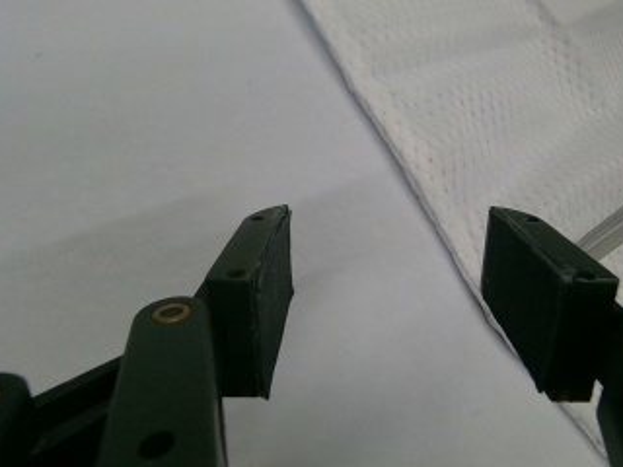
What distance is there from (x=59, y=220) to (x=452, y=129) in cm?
15.7

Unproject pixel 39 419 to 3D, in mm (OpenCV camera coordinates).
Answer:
(-39, 27, 64)

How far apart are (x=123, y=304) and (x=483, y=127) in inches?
6.60

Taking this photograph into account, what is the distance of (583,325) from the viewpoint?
0.07m

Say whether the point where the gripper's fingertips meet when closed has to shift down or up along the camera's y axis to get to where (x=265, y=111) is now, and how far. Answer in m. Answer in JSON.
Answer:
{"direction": "up", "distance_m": 0.050}

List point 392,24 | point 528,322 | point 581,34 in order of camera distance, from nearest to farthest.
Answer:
point 528,322 → point 392,24 → point 581,34

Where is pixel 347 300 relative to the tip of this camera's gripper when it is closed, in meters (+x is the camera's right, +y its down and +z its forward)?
(-0.006, 0.022, 0.038)

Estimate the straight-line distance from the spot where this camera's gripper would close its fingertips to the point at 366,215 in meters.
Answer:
0.05

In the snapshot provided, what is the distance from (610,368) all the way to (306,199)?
11.1cm

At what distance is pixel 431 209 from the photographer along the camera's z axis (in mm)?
171

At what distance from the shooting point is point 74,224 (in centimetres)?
13.7

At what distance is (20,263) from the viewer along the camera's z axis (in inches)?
5.12

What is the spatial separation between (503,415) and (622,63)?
8.97 inches

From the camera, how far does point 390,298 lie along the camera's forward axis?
0.15 meters

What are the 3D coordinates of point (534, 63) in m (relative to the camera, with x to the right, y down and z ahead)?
(0.121, -0.093, 0.219)

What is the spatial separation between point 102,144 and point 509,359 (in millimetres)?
165

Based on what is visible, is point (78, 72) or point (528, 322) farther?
point (78, 72)

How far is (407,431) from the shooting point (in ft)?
0.45

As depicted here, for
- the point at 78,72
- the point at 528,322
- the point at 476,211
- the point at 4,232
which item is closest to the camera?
the point at 528,322

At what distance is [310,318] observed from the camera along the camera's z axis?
14.3 centimetres

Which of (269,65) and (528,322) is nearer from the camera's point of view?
(528,322)

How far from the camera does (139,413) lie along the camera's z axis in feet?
0.18

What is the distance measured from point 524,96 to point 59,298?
0.22 metres

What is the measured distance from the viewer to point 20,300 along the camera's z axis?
0.13 metres

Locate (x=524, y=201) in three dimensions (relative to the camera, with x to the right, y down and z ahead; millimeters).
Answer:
(98, -15, 186)

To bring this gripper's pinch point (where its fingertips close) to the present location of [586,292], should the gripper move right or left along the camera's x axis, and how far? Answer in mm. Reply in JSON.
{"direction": "right", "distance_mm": 28}

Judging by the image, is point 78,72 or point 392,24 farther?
point 392,24
